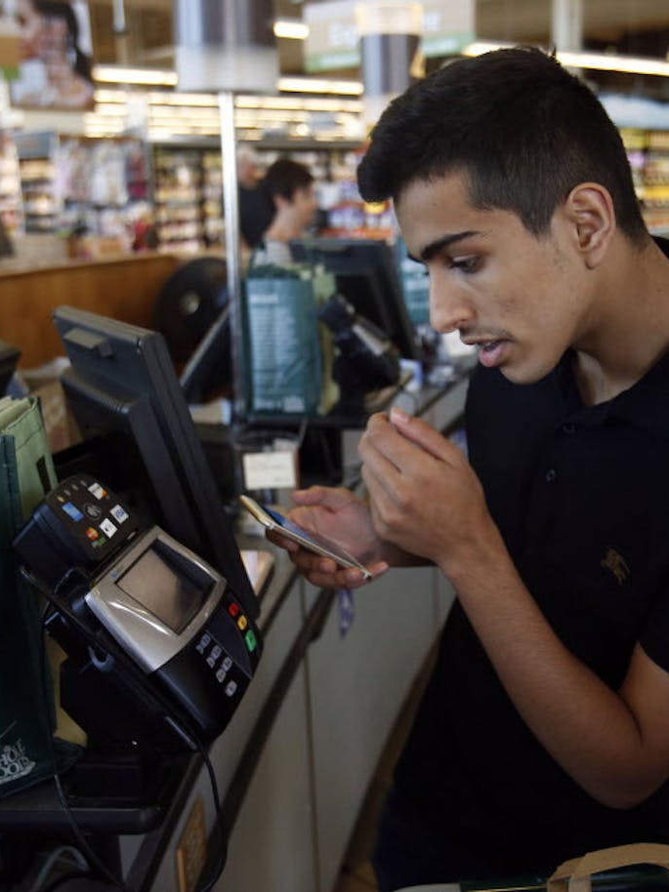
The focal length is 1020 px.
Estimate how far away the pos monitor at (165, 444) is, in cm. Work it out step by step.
Endpoints: (143, 328), (251, 614)
Actual size ≈ 34.1 cm
Apparent size = √((251 − 143)² + (614 − 328)²) = 306 px
Depth = focal length × actual size ÷ apparent size = 1020 × 34.1 ÷ 306 = 113.7 cm
